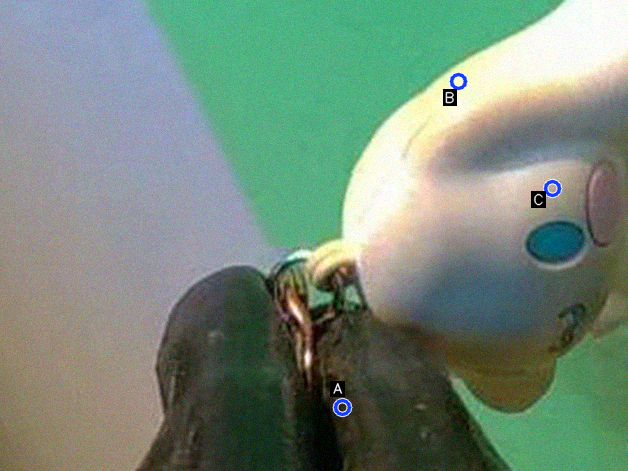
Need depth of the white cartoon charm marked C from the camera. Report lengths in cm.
8.9 cm

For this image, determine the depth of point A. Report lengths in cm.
7.6 cm

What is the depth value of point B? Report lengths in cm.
9.0 cm

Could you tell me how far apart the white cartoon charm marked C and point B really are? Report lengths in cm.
1.3 cm

